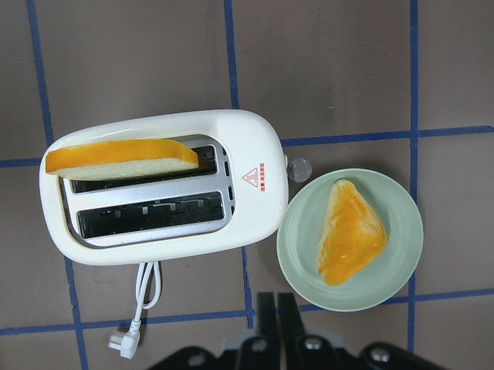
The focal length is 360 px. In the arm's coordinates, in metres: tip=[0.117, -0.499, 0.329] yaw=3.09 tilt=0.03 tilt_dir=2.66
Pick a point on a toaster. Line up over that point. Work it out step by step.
Toaster: at (225, 204)
Where the gripper would land: (257, 229)
Offset right in the picture ~ -0.028 m
Offset up in the picture ~ 0.023 m
Picture right, in the arm's axes = (cos(yaw), sin(yaw)) = (cos(3.09), sin(3.09)) = (-0.999, 0.052)
Picture up, in the arm's axes = (-sin(yaw), cos(yaw)) = (-0.052, -0.999)
Move = offset right * picture right + offset up * picture up = -0.028 * (-0.999, 0.052) + 0.023 * (-0.052, -0.999) = (0.027, -0.024) m
Target = tip + move = (0.117, -0.499) + (0.027, -0.024) = (0.144, -0.523) m
Distance to move = sqrt(0.027**2 + (-0.024)**2) = 0.036 m
Lined up to begin with (within 0.02 m)? 0.036 >= 0.02, so no
